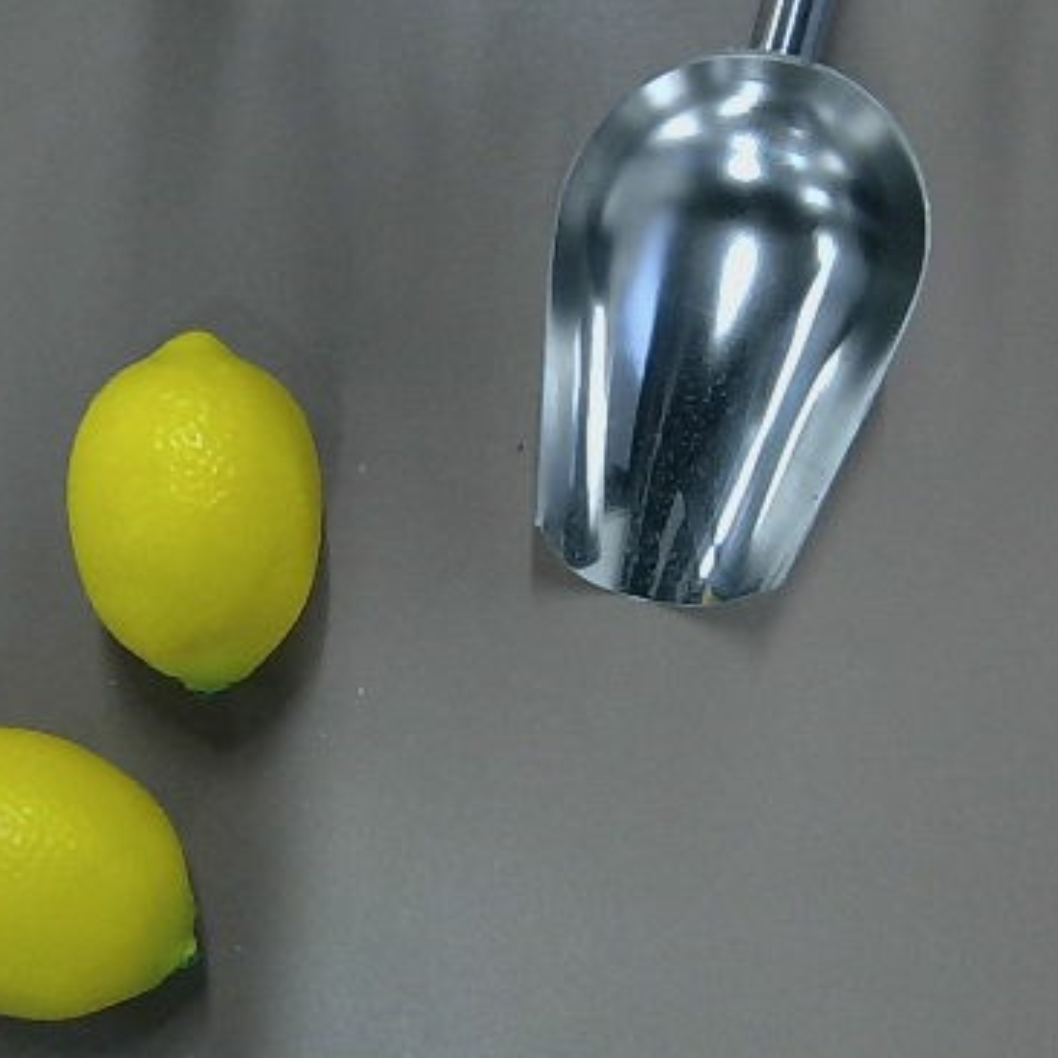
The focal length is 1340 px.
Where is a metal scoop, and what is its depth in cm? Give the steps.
Position in the image: (744, 206)
Endpoints: (567, 176), (925, 228)
Span in the image = sqrt((925 - 567)^2 + (228 - 176)^2) = 362 px
Physical span: about 9.4 cm
Distance = focal length * physical span / span in the image = 1340 * 9.4 / 362 = 34.8 cm
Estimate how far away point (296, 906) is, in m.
0.38
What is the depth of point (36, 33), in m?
0.40
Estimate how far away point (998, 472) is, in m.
0.39
